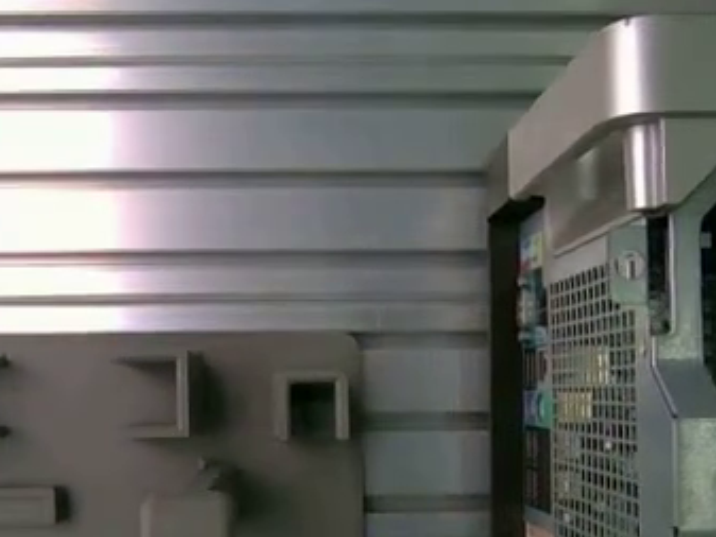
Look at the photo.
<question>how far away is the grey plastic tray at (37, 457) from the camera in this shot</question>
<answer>38.4 cm</answer>
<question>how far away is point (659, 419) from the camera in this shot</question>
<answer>25.6 cm</answer>
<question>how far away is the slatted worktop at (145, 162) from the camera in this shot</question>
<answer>41.6 cm</answer>
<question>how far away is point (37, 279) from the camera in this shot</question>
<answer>40.3 cm</answer>
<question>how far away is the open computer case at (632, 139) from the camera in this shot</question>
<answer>26.9 cm</answer>
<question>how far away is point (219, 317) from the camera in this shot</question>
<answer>40.9 cm</answer>
